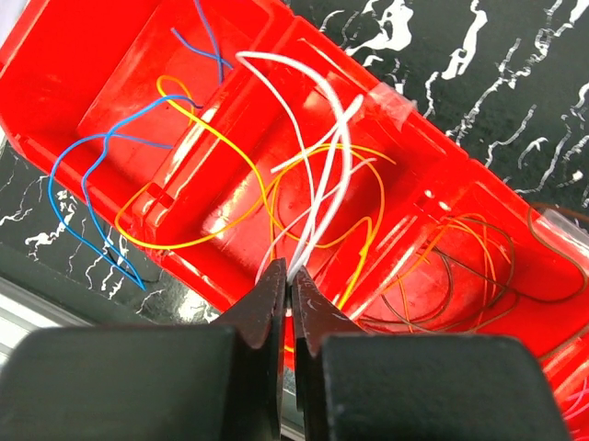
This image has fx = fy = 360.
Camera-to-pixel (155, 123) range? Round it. 27 cm.
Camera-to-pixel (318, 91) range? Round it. 26 cm.
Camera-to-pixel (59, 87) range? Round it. 24 cm.
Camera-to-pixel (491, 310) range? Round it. 27 cm.
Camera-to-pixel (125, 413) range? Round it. 3 cm.
